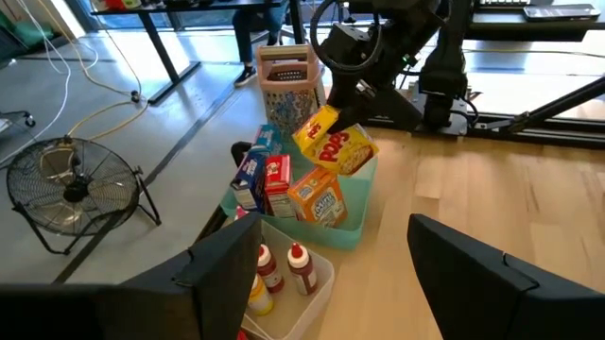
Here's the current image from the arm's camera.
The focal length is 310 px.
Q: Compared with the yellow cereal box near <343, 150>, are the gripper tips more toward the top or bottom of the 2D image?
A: The gripper tips are nearer the bottom of the 2D image than the yellow cereal box near <343, 150>.
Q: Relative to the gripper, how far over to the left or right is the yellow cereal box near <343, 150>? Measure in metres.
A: Approximately 0.047 m to the right.
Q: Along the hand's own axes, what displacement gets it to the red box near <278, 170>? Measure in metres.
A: In the end effector's frame, the offset from the fingertips to the red box near <278, 170> is 0.055 m to the left, 0.109 m down and 0.370 m forward.
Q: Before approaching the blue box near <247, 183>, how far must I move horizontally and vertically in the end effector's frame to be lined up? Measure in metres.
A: Shift 0.103 m to the left and 0.125 m down.
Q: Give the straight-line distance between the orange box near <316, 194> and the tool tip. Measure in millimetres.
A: The orange box near <316, 194> is 356 mm away.
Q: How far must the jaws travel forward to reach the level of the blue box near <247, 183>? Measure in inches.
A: Around 13.8 in to go.
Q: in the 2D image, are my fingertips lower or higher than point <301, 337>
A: The fingertips are higher in the 2D image.
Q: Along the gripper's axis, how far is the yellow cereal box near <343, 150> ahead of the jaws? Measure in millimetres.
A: Something like 352 mm.
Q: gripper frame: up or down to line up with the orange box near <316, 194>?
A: It's down.
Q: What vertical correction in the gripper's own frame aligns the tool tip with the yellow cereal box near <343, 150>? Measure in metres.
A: Shift 0.071 m down.
